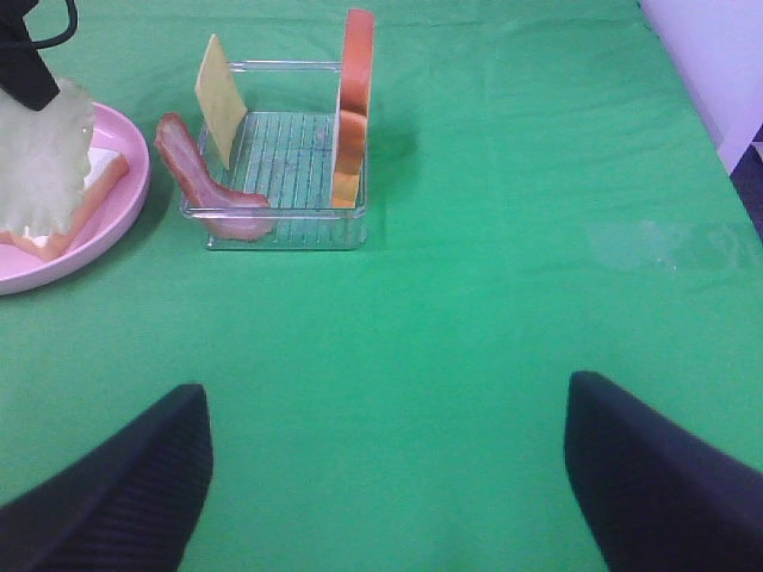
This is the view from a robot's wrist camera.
Query: Suppose the gripper grabbed at its current spot and missed the bacon strip near 205,193; from the camera's view, was the bacon strip near 205,193 to the right or left of the miss?
Result: left
Query: From the wrist camera's view, which side of the bacon strip near 205,193 faces toward the gripper: left or right?
Result: right
